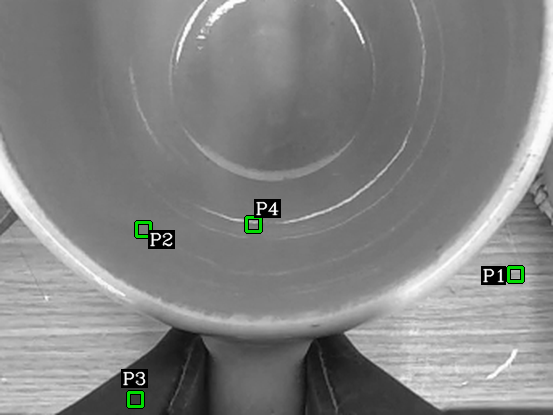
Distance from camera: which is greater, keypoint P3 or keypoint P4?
keypoint P4

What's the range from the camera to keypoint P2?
about 4.7 inches

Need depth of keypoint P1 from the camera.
about 7.5 inches

